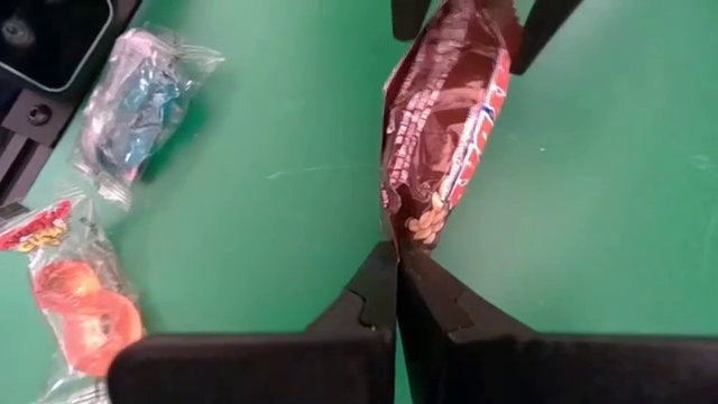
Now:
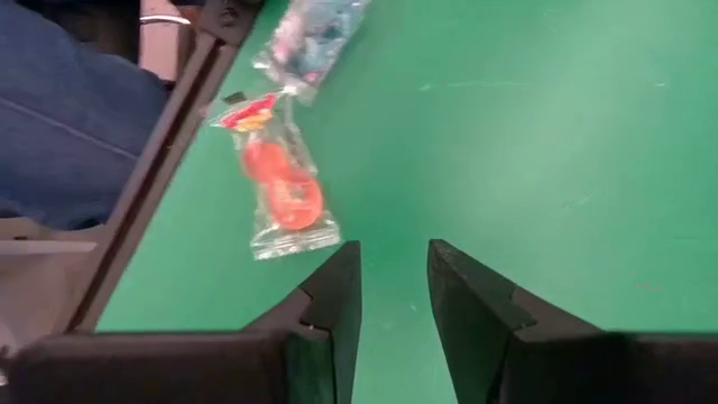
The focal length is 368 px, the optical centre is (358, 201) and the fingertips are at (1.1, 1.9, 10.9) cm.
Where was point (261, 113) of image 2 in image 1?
[54, 226]
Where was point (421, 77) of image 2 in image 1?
[267, 167]
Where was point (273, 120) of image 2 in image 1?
[72, 233]
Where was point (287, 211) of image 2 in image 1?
[91, 351]
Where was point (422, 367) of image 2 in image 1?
out of view
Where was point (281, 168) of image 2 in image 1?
[83, 295]
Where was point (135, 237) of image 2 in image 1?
out of view
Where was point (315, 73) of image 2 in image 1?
[131, 170]
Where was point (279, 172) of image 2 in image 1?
[81, 300]
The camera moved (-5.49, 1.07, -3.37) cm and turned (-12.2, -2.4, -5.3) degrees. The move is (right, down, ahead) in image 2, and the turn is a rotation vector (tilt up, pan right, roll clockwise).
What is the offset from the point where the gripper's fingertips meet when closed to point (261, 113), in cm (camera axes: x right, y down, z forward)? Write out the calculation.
In image 1: (54, 226)
Lens distortion: small
Corrected for the turn = (54, 226) rotated by (12.2, 2.4, 5.3) degrees = (77, 121)
Parallax in x = 77 - 261 = -184 px
Pixels from centre = 77 - 358 = -281 px
Depth = (focal length · move right - pixels from centre · move ahead) / parallax = (368 · (-5.49) - (-281) · (-3.37)) / (-184) = (-2020.32 - 946.97) / (-184) = -2967.29 / (-184) = 16.1 cm
Right of the camera = (x - centre x) · depth / focal length = (261 - 358) · 16.1 / 368 = -4.2 cm
Down from the camera = (y - centre y) · depth / focal length = (113 - 201) · 16.1 / 368 = -3.9 cm
From the fingertips = (right, down, depth) - fingertips = (-4.2, -3.9, 16.1) - (1.1, 1.9, 10.9) = (-5.3, -5.8, 5.2) cm
Between the fingers? no
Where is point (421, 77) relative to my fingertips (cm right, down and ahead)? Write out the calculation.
In image 1: (267, 167)
Lens distortion: small
Corrected for the turn = (267, 167) rotated by (12.2, 2.4, 5.3) degrees = (287, 78)
Parallax in x = 287 - 421 = -134 px
Pixels from centre = 287 - 358 = -71 px
Depth = (focal length · move right - pixels from centre · move ahead) / parallax = (368 · (-5.49) - (-71) · (-3.37)) / (-134) = (-2020.32 - 239.27) / (-134) = -2259.59 / (-134) = 16.9 cm
Right of the camera = (x - centre x) · depth / focal length = (421 - 358) · 16.9 / 368 = 2.9 cm
Down from the camera = (y - centre y) · depth / focal length = (77 - 201) · 16.9 / 368 = -5.7 cm
From the fingertips = (right, down, depth) - fingertips = (2.9, -5.7, 16.9) - (1.1, 1.9, 10.9) = (1.8, -7.6, 6.0) cm
Between the fingers? no
